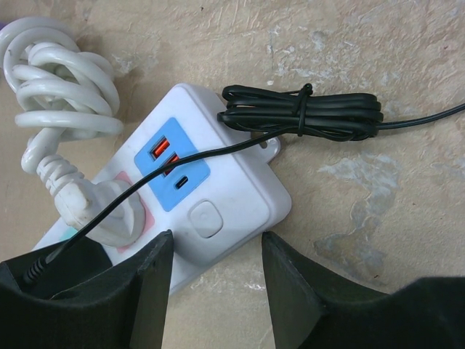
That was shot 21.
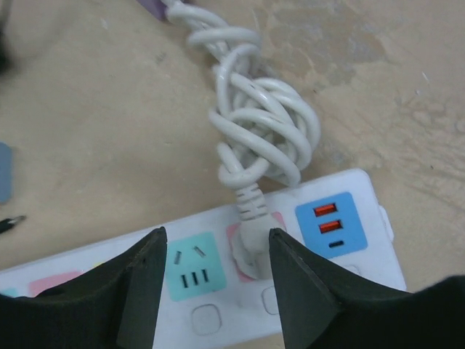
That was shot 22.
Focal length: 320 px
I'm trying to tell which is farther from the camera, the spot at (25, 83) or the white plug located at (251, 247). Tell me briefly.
The spot at (25, 83).

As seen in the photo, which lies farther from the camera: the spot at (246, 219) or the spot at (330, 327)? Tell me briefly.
Farther: the spot at (246, 219)

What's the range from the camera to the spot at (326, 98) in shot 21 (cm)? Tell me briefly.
I'd say 12.6 cm.

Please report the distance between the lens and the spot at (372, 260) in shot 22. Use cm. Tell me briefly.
17.8 cm or so.

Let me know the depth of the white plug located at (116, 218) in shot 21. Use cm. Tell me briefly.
That's 14.9 cm.

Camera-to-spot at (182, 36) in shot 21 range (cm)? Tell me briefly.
I'd estimate 17.7 cm.

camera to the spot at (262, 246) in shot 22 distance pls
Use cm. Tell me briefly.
Looks like 15.5 cm.

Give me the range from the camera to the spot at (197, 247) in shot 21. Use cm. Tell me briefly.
Roughly 14.4 cm.

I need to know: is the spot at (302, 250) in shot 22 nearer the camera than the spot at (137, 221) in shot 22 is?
Yes

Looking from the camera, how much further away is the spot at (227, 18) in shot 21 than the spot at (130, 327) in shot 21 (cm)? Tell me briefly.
9.1 cm farther.

